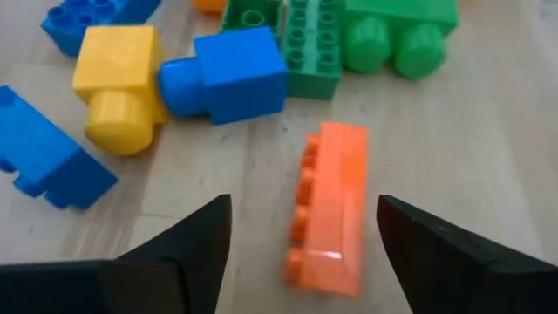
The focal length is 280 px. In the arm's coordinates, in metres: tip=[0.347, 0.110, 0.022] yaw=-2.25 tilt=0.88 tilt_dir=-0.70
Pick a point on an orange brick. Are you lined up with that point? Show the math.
Orange brick: at (331, 209)
Spot straight below the gripper: (307, 206)
Error right in the image ~ 0.008 m
Error up in the image ~ -0.002 m
Image right, in the arm's axes = (cos(yaw), sin(yaw)) = (cos(-2.25), sin(-2.25)) = (-0.628, -0.778)
Image up, in the arm's axes = (-sin(yaw), cos(yaw)) = (0.778, -0.628)
Move = error right * image right + error up * image up = 0.008 * (-0.628, -0.778) + (-0.002) * (0.778, -0.628) = (-0.007, -0.005) m
New position = tip + move = (0.347, 0.110) + (-0.007, -0.005) = (0.340, 0.105) m
Distance to move = sqrt((-0.007)**2 + (-0.005)**2) = 0.009 m
Lined up (within 0.02 m)? 0.009 < 0.02, so yes
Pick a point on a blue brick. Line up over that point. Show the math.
Blue brick: at (232, 74)
Spot straight below the gripper: (307, 206)
Error right in the image ~ -0.032 m
Error up in the image ~ 0.057 m
Image right, in the arm's axes = (cos(yaw), sin(yaw)) = (cos(-2.25), sin(-2.25)) = (-0.628, -0.778)
Image up, in the arm's axes = (-sin(yaw), cos(yaw)) = (0.778, -0.628)
Move = error right * image right + error up * image up = -0.032 * (-0.628, -0.778) + 0.057 * (0.778, -0.628) = (0.064, -0.011) m
New position = tip + move = (0.347, 0.110) + (0.064, -0.011) = (0.411, 0.099) m
Distance to move = sqrt(0.064**2 + (-0.011)**2) = 0.065 m
Already lined up (within 0.02 m)? 0.065 >= 0.02, so no
